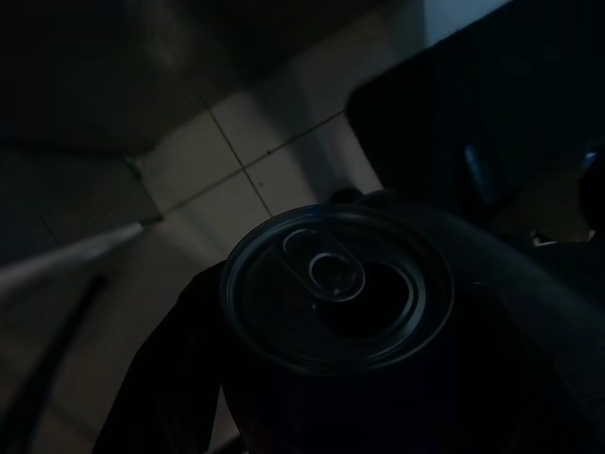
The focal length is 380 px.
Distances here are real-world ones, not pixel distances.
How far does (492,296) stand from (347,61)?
502 mm

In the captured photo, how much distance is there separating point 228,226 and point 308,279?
48.8 cm

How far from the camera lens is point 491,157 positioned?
1.727 feet

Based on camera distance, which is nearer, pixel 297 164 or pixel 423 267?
pixel 423 267

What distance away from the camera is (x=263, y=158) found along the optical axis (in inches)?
21.32

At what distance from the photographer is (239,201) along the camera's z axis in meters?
0.552

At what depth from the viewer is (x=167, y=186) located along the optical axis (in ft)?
1.802

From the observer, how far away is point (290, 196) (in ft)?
1.805

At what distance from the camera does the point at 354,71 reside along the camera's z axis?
1.696 feet

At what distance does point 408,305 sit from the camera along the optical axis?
80 millimetres

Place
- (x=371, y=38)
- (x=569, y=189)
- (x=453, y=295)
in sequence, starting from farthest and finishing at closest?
(x=371, y=38) > (x=569, y=189) > (x=453, y=295)

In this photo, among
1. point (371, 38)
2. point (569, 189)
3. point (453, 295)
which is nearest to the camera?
point (453, 295)

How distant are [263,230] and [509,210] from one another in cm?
44.5

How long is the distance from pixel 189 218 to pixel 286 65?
258mm

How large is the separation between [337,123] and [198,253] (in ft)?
0.914

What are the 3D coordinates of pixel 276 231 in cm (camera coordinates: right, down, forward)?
(-0.6, 0.1, 9.1)

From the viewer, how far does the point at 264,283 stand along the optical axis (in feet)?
0.273

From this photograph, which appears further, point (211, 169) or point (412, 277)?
point (211, 169)

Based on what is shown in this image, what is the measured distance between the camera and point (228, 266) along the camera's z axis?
8.5 cm

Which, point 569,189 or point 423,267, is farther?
point 569,189

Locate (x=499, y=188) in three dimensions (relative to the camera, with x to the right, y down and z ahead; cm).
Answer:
(28.0, -5.6, 53.1)

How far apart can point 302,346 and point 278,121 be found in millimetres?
491

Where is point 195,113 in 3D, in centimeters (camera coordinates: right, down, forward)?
(-14.5, -15.4, 50.6)
